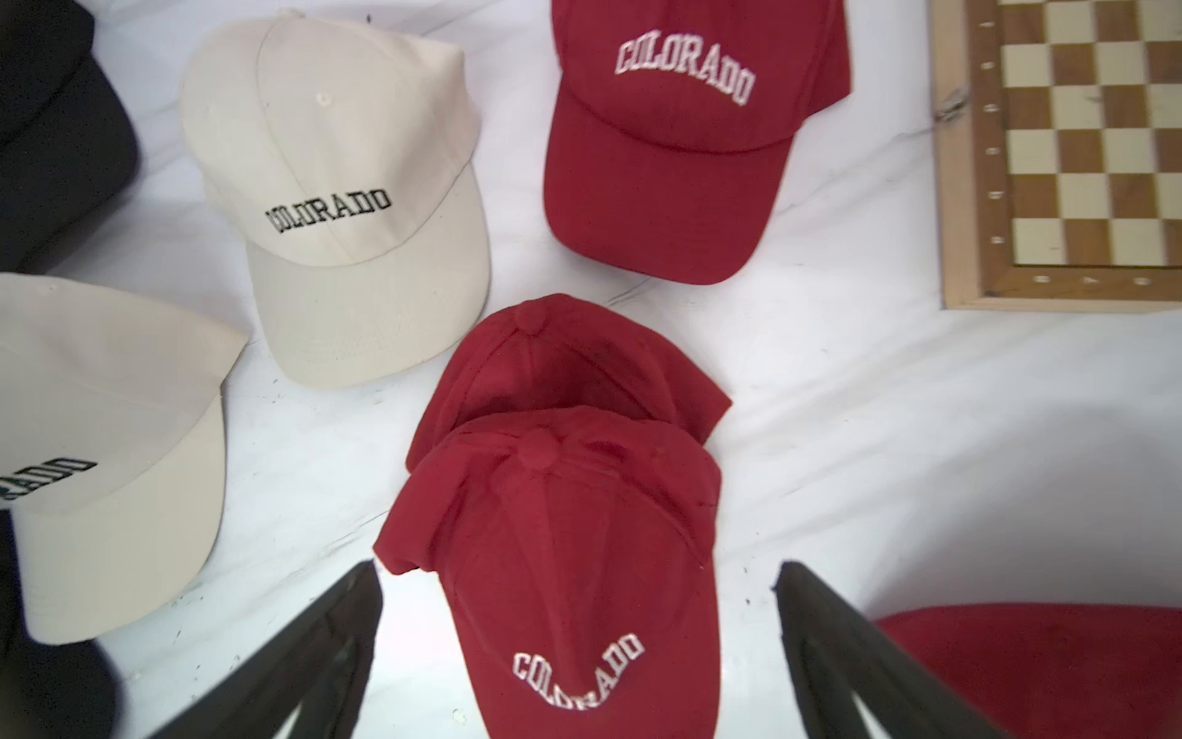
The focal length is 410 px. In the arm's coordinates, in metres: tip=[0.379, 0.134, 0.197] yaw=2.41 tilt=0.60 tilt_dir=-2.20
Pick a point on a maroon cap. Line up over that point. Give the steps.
Maroon cap: pixel (556, 509)
Spot straight below the gripper: (592, 514)
Error right in the image ≈ -0.013 m
Error up in the image ≈ 0.003 m
Image right, in the arm's axes = (cos(yaw), sin(yaw)) = (cos(2.41), sin(2.41)) = (-0.744, 0.668)
Image up, in the arm's axes = (-sin(yaw), cos(yaw)) = (-0.668, -0.744)
Move = error right × image right + error up × image up = -0.013 × (-0.744, 0.668) + 0.003 × (-0.668, -0.744) = (0.008, -0.011) m
New position = tip + move = (0.379, 0.134) + (0.008, -0.011) = (0.387, 0.123) m
Length of the move = √(0.008² + (-0.011)²) = 0.014 m
Lined up to begin with (within 0.02 m)? 0.014 < 0.02, so yes
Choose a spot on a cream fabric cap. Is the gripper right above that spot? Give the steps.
Cream fabric cap: pixel (330, 121)
Spot straight below the gripper: (592, 514)
Error right in the image ≈ -0.140 m
Error up in the image ≈ 0.180 m
Image right, in the arm's axes = (cos(yaw), sin(yaw)) = (cos(2.41), sin(2.41)) = (-0.744, 0.668)
Image up, in the arm's axes = (-sin(yaw), cos(yaw)) = (-0.668, -0.744)
Move = error right × image right + error up × image up = -0.140 × (-0.744, 0.668) + 0.180 × (-0.668, -0.744) = (-0.016, -0.227) m
New position = tip + move = (0.379, 0.134) + (-0.016, -0.227) = (0.363, -0.093) m
Length of the move = √((-0.016)² + (-0.227)²) = 0.228 m
Lined up (within 0.02 m)? 0.228 ≥ 0.02, so no
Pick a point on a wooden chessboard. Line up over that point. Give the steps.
Wooden chessboard: pixel (1056, 78)
Spot straight below the gripper: (592, 514)
Error right in the image ≈ 0.279 m
Error up in the image ≈ 0.229 m
Image right, in the arm's axes = (cos(yaw), sin(yaw)) = (cos(2.41), sin(2.41)) = (-0.744, 0.668)
Image up, in the arm's axes = (-sin(yaw), cos(yaw)) = (-0.668, -0.744)
Move = error right × image right + error up × image up = 0.279 × (-0.744, 0.668) + 0.229 × (-0.668, -0.744) = (-0.361, 0.016) m
New position = tip + move = (0.379, 0.134) + (-0.361, 0.016) = (0.018, 0.150) m
Length of the move = √((-0.361)² + 0.016²) = 0.361 m
Lined up to begin with (within 0.02 m)? 0.361 ≥ 0.02, so no
